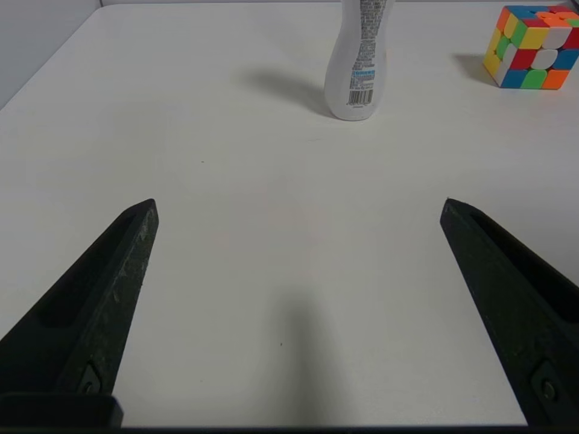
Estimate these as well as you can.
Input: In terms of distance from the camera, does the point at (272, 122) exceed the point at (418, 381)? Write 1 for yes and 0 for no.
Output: 1
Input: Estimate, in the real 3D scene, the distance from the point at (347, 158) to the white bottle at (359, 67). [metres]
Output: 0.080
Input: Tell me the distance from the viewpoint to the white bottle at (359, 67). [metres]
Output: 0.344
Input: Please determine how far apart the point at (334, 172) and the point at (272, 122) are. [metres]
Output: 0.095
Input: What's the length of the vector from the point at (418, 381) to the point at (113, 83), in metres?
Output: 0.434
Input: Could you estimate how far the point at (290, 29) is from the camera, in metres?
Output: 0.550
